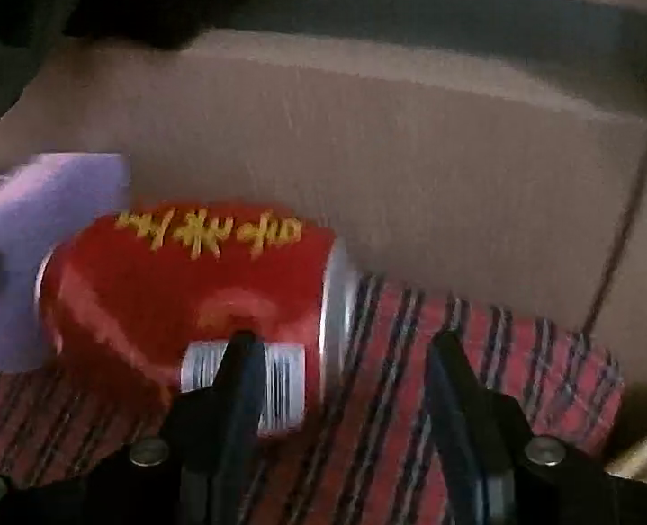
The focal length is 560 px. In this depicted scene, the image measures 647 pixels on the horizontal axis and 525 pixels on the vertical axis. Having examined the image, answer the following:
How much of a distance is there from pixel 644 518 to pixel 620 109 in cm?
10.1

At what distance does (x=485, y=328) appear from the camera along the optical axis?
0.193 metres

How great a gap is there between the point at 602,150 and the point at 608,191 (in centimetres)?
1.5

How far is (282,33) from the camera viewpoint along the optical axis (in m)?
0.159

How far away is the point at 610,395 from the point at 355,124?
13.9cm

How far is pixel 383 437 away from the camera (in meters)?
0.177

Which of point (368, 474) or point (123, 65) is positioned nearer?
point (368, 474)

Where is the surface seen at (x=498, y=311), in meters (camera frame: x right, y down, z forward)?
(0.065, 0.019, 0.199)

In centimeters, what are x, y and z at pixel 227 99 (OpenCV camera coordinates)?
(-3.4, -5.6, 18.3)

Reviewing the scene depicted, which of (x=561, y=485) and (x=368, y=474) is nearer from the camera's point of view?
(x=561, y=485)

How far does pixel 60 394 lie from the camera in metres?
0.207

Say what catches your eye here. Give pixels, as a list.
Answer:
- red can (191, 287)

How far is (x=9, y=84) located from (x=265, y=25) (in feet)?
0.279

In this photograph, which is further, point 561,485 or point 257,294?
point 257,294

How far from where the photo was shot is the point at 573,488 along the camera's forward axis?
0.230 ft

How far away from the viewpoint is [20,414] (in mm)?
203

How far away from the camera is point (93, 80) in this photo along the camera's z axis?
207 mm

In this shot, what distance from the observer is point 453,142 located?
0.156 m
